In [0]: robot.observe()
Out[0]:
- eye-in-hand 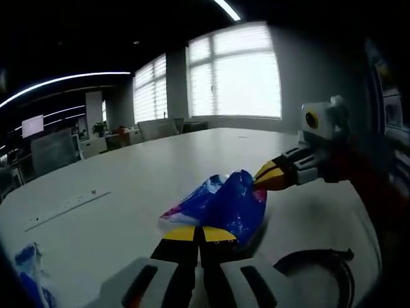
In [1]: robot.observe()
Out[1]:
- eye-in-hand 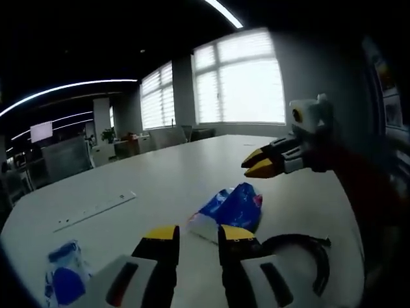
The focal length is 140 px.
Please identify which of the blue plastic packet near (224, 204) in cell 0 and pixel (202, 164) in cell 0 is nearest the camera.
blue plastic packet near (224, 204) in cell 0

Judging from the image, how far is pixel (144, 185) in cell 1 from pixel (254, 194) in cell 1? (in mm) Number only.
353

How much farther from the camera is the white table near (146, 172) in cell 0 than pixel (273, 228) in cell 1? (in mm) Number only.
178

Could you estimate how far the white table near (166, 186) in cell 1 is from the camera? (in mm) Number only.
422

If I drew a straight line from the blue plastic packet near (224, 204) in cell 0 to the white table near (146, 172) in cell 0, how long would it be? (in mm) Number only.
314

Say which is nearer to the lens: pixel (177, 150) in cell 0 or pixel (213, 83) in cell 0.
pixel (177, 150) in cell 0

